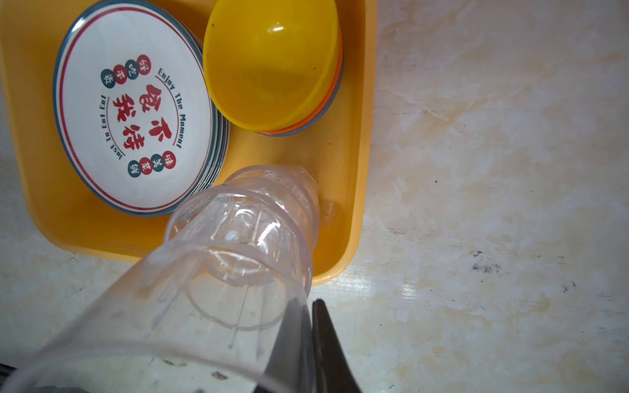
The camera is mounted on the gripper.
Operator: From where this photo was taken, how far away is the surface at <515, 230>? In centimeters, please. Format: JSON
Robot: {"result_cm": 21.8}
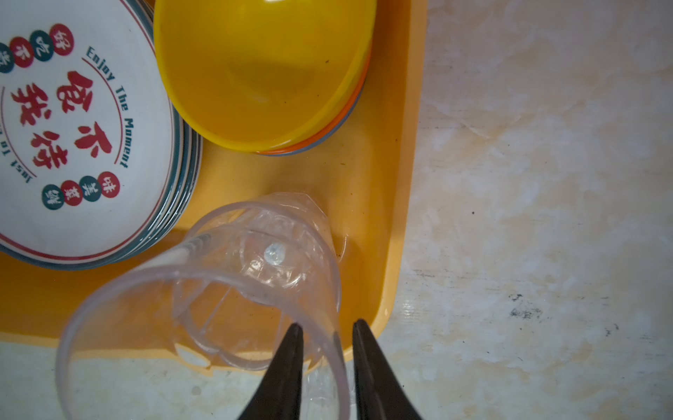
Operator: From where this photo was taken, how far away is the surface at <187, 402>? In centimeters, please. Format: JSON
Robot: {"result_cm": 24.6}
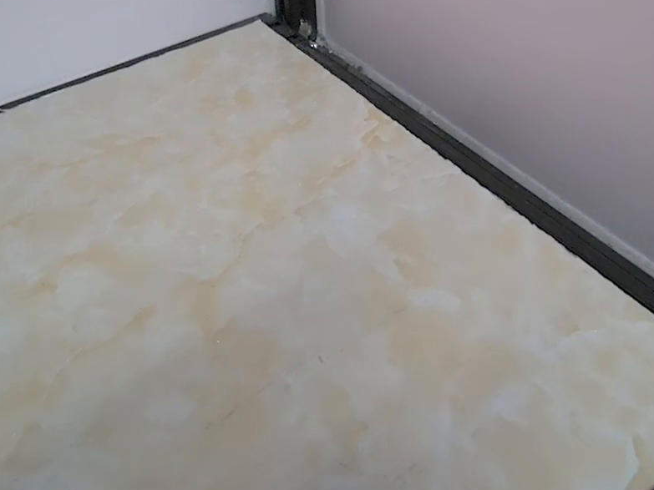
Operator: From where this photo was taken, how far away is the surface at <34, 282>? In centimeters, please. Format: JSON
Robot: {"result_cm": 30.1}
